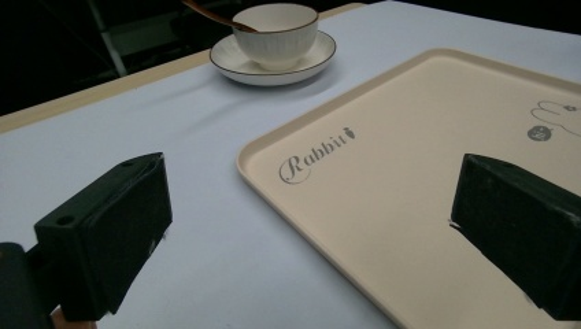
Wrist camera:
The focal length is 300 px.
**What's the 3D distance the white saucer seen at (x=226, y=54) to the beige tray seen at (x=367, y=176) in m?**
About 0.298 meters apart.

